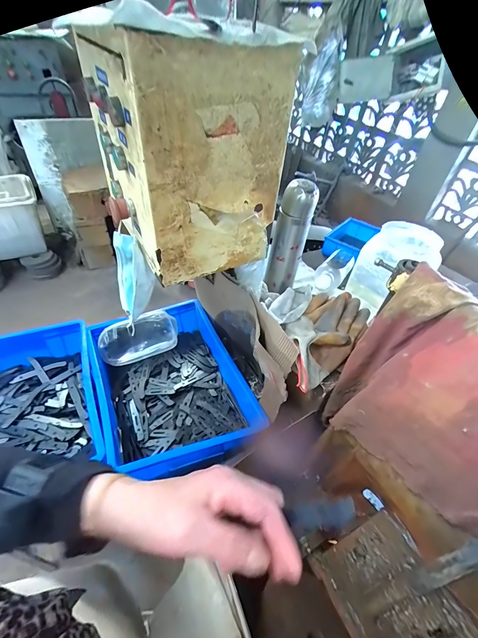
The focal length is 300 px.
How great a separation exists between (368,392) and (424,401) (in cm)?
6.9

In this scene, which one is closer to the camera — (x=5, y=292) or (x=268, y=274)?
(x=268, y=274)

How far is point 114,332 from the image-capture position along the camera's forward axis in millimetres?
747

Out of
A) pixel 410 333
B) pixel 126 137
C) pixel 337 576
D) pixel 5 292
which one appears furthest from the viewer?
pixel 5 292

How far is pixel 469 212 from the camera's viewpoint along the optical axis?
1972 millimetres

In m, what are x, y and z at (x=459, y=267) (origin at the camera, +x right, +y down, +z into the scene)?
(1.536, -0.361, 2.071)

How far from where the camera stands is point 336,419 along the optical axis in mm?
460

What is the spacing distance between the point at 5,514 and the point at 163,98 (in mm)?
382

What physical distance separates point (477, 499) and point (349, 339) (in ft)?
0.875

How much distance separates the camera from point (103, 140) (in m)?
0.457

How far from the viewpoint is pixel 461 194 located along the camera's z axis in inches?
78.79

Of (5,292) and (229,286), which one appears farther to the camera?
(5,292)

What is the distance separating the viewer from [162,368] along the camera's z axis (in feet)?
2.563

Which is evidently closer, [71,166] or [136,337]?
[136,337]

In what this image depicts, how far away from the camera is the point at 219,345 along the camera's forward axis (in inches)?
28.80

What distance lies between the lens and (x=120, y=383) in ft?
2.392

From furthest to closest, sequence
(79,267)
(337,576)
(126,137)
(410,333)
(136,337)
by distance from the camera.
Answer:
(79,267) → (136,337) → (337,576) → (410,333) → (126,137)

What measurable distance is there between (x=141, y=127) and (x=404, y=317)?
406 millimetres

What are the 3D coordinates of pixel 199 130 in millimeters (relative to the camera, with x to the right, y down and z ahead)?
(-45, -214, 338)

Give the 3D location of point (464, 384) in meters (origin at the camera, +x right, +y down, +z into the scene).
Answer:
(0.266, 0.078, 0.351)

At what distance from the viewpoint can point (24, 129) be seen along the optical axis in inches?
64.76

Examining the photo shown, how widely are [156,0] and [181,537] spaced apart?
58.8 centimetres

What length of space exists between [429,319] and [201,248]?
33.1 centimetres
